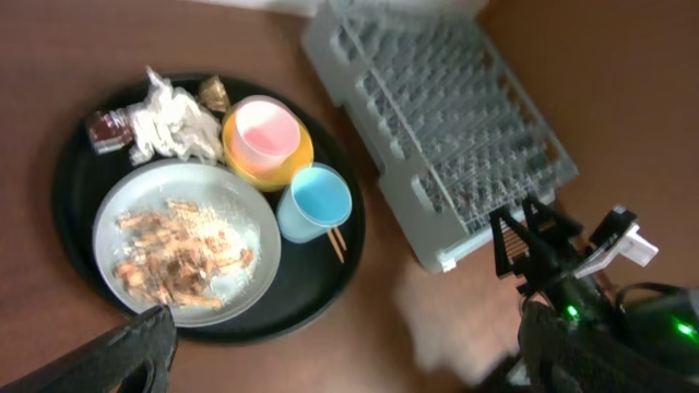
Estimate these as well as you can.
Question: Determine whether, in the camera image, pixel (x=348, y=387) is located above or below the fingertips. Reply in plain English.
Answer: Pixel (x=348, y=387) appears below the fingertips in the camera image.

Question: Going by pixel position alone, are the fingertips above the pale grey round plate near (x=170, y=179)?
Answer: No.

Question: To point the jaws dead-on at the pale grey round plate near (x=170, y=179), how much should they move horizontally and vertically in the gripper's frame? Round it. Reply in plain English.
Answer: Shift 21 cm left and 9 cm down.

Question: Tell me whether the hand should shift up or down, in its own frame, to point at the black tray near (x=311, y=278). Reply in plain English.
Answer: The gripper should go down.

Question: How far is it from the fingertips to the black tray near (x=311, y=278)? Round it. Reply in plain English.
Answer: Something like 37 cm.

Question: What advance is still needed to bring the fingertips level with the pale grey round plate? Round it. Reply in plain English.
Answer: Roughly 30 cm.

